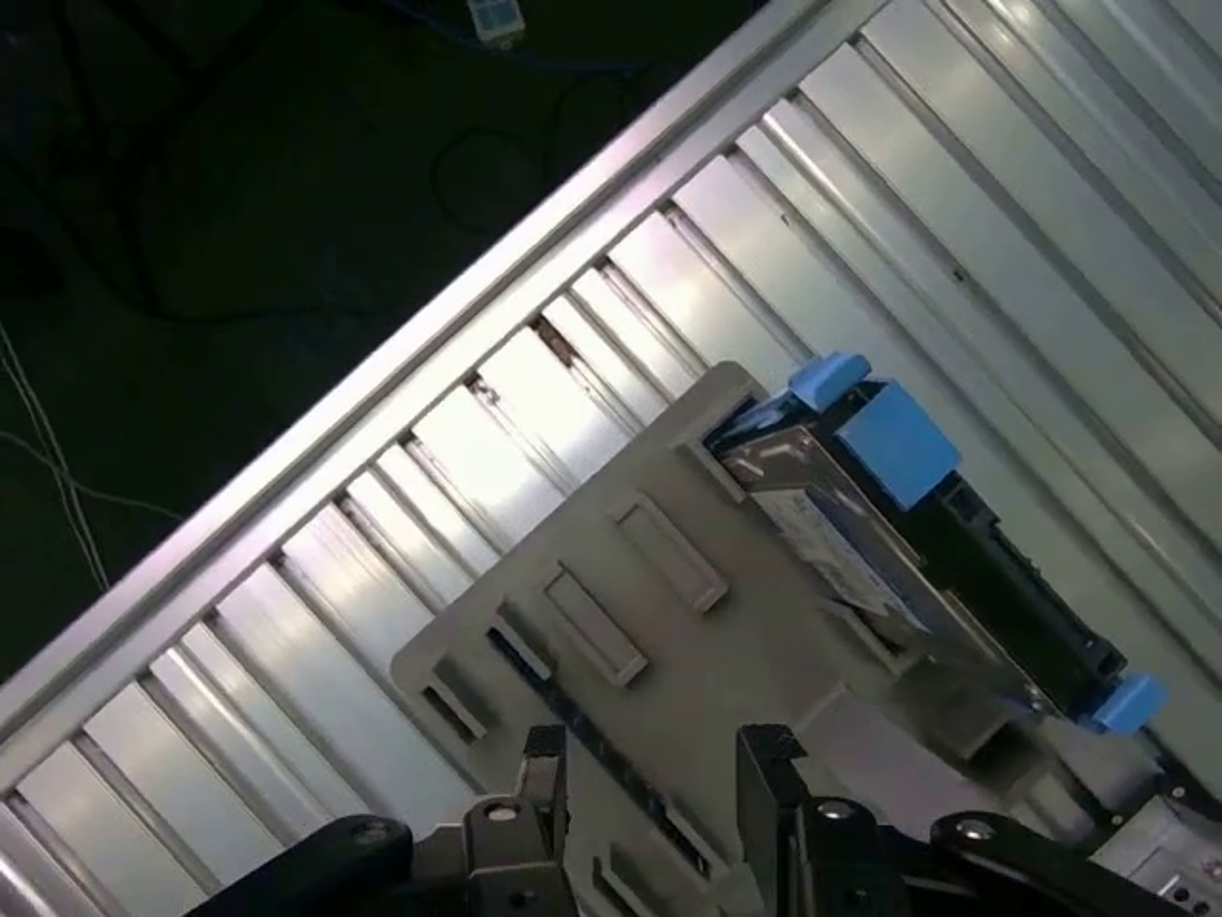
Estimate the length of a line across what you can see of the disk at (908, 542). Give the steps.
Actual size ≈ 10.8 cm
Edges: (785, 390), (1046, 712)
Size in pixels = √((1046 - 785)² + (712 - 390)²) = 414 px
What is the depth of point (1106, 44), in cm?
35.1
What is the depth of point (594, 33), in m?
1.190
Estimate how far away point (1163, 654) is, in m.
0.343
